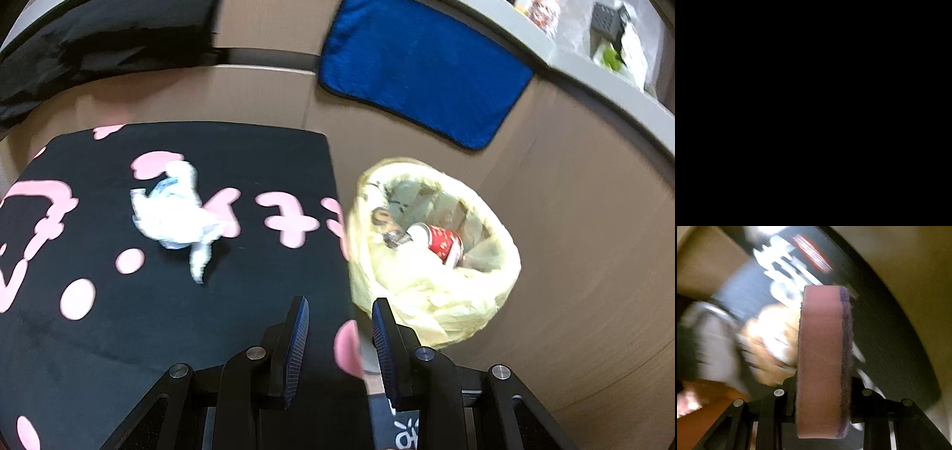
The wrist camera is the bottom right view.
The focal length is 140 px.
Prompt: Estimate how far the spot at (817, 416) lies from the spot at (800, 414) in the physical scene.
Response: about 1.0 cm

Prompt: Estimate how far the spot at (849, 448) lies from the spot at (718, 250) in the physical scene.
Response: about 44.5 cm

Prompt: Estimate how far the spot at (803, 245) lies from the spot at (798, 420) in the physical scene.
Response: about 25.4 cm

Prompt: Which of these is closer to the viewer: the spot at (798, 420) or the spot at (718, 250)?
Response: the spot at (798, 420)

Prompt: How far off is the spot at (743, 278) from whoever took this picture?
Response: about 23.9 cm

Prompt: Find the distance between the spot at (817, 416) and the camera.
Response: about 6.8 cm

